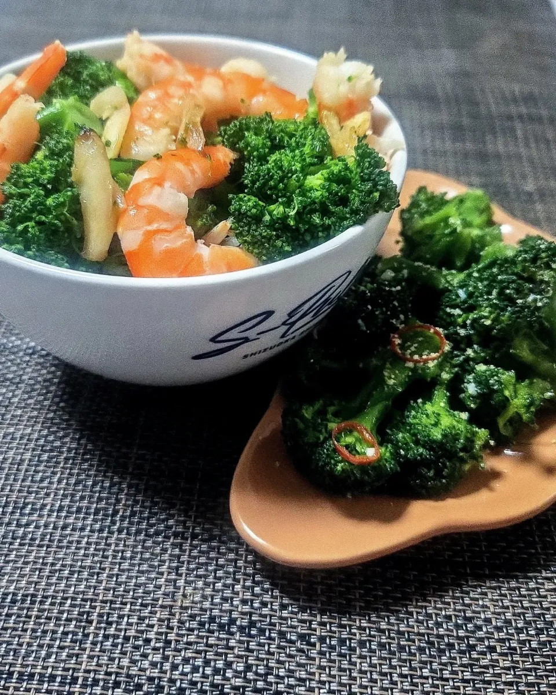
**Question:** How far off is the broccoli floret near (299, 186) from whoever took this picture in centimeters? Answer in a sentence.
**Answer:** Measured from the camera, the broccoli floret near (299, 186) is 25.3 cm away.

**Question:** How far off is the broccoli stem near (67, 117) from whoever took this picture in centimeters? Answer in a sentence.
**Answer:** The photo places the broccoli stem near (67, 117) at a depth of 26.3 cm.

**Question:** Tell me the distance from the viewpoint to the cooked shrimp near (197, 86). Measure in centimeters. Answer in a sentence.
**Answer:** The photo places the cooked shrimp near (197, 86) at a depth of 28.1 cm.

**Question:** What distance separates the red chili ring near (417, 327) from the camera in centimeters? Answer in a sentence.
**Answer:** By my estimate, the red chili ring near (417, 327) is 27.9 cm from the camera.

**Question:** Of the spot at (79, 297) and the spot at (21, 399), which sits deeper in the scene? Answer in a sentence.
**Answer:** Of the spot at (79, 297) and the spot at (21, 399), the one with the larger depth is the spot at (21, 399).

